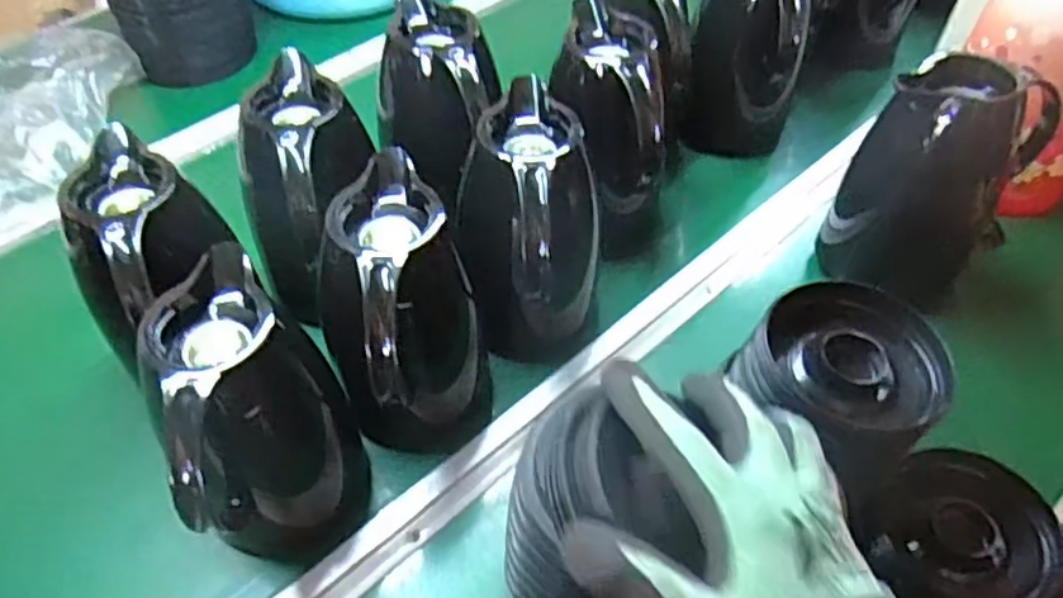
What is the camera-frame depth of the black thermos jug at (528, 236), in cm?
62.5
